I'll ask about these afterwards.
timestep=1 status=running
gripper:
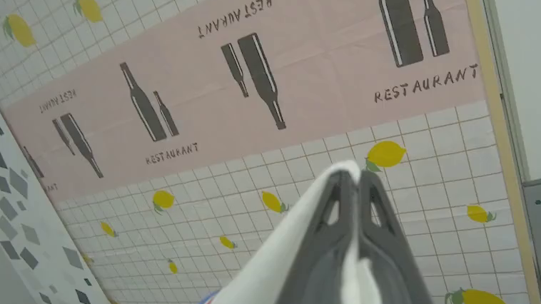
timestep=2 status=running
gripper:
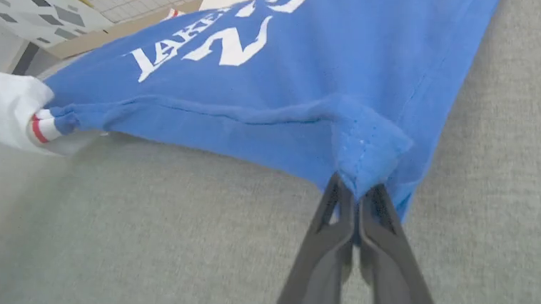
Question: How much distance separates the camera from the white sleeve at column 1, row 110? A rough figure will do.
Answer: The picture puts the white sleeve at column 1, row 110 at a depth of 29 cm.

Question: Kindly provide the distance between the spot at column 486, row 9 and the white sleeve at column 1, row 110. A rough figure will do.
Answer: Measured point to point, the spot at column 486, row 9 and the white sleeve at column 1, row 110 are 33 cm apart.

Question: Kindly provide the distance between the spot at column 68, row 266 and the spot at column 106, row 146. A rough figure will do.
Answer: The Euclidean distance from the spot at column 68, row 266 to the spot at column 106, row 146 measures 10 cm.

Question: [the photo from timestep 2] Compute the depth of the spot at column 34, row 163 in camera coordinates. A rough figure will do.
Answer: The spot at column 34, row 163 sits 43 cm from the camera.

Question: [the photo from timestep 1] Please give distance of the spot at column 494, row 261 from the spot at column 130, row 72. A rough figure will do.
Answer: Going straight from the spot at column 494, row 261 to the spot at column 130, row 72 covers 85 cm.

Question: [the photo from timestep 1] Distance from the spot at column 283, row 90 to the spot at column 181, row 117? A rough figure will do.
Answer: Measured point to point, the spot at column 181, row 117 and the spot at column 283, row 90 are 27 cm apart.

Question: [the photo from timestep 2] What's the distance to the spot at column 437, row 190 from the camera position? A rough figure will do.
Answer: The z-distance from the camera to the spot at column 437, row 190 is 15 cm.

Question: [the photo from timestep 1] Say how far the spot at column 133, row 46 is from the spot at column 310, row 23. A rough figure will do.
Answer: The spot at column 133, row 46 and the spot at column 310, row 23 sit about 42 cm from each other.

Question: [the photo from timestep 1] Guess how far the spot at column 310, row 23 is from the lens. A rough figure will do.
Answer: Measured from the camera, the spot at column 310, row 23 is 61 cm away.

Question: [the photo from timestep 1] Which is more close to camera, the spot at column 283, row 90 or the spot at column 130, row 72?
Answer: Of the spot at column 283, row 90 and the spot at column 130, row 72, the camera is closer to the spot at column 283, row 90.

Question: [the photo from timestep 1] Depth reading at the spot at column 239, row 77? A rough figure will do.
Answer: The spot at column 239, row 77 is at a depth of 72 cm.

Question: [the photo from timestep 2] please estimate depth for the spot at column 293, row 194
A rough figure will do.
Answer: The camera sees the spot at column 293, row 194 at a depth of 20 cm.

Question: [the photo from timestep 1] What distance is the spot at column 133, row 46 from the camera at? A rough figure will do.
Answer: The picture puts the spot at column 133, row 46 at a depth of 82 cm.

